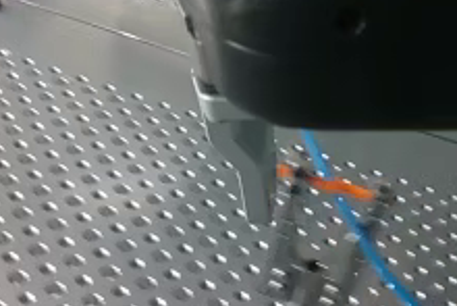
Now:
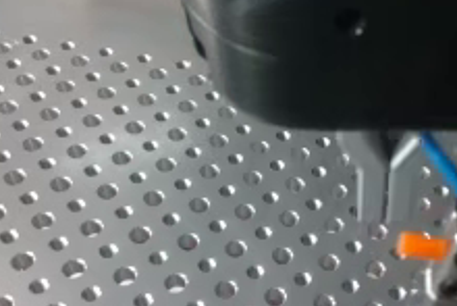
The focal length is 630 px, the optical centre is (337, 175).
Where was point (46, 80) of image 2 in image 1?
[86, 108]
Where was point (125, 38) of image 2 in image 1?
[149, 88]
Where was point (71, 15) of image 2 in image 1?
[112, 66]
